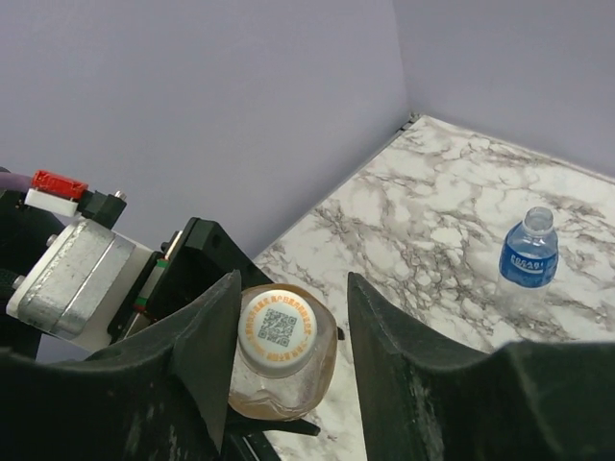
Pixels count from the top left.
Prompt: fingertips—the blue label distance?
[1] 41.1 centimetres [2] 18.9 centimetres [3] 89.1 centimetres [4] 193.5 centimetres
Response: [1] 41.1 centimetres

Prompt: fingertips—the white cap distance?
[1] 2.0 centimetres [2] 4.1 centimetres
Response: [1] 2.0 centimetres

